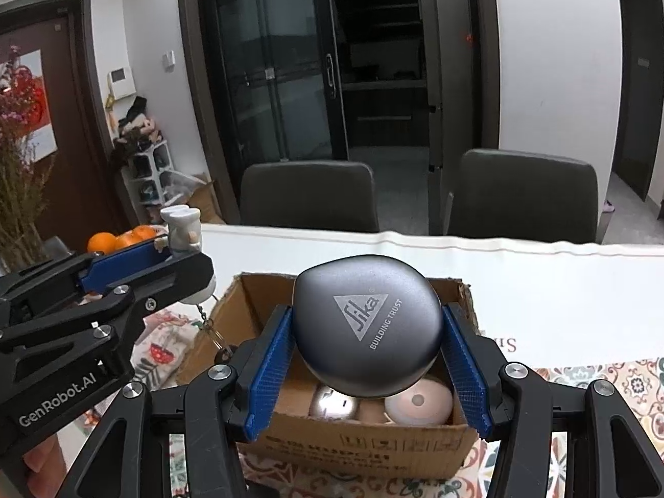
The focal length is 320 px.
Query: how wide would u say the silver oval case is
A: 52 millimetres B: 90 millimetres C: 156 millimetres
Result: A
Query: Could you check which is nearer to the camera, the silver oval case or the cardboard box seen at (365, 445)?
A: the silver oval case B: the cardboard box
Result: A
